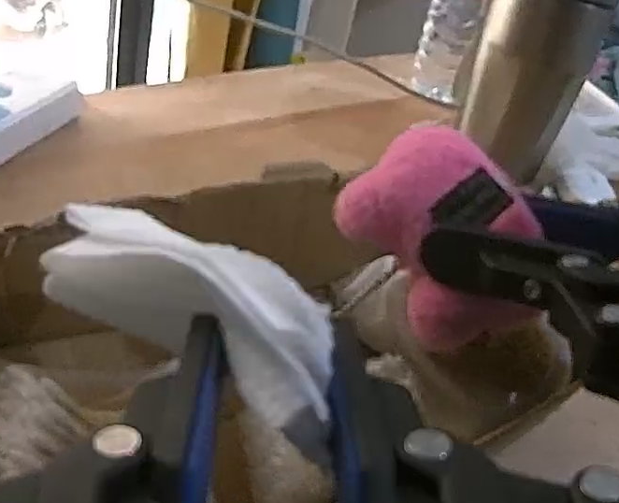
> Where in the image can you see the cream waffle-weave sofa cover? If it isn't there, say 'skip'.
skip
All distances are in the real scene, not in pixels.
> Please give distance of the point at (103,490) from the point at (589,182).
0.409 m
> pink plush visible?
Yes
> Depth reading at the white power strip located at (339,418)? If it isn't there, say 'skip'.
skip
